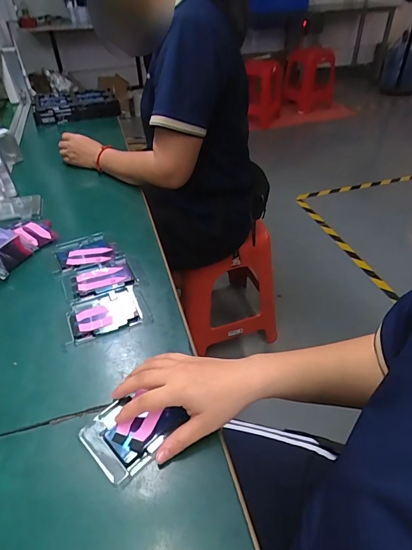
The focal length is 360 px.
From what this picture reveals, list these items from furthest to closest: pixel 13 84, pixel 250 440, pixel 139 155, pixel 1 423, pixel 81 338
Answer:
pixel 13 84 > pixel 139 155 > pixel 250 440 > pixel 81 338 > pixel 1 423

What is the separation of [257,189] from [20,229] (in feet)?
1.97

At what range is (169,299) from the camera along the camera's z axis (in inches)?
21.51

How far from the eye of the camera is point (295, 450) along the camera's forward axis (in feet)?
1.69

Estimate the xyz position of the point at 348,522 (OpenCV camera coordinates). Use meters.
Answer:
(0.097, 0.168, 0.245)

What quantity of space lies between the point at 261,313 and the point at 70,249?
761 millimetres

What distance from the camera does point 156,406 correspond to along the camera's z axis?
0.38m

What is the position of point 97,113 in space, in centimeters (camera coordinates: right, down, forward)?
(-36.8, -54.5, 121.8)

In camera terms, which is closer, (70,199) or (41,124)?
(41,124)

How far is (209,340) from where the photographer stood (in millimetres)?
1208

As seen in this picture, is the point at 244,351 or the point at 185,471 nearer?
the point at 185,471

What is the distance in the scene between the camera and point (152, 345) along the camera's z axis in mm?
485

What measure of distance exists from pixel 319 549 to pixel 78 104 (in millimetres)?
1314

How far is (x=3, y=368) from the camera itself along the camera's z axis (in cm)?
46.4

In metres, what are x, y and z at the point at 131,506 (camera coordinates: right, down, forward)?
(-0.071, 0.219, 0.342)

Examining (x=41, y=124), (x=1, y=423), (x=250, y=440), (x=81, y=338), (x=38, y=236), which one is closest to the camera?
(x=1, y=423)

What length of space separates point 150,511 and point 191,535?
4.3 cm

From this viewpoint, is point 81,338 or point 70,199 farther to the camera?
point 70,199

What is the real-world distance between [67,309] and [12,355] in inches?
3.64

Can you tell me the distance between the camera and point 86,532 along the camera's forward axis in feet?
1.07

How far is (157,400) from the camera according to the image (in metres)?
0.38

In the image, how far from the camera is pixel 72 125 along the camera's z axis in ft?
3.96

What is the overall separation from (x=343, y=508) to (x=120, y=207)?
2.140ft
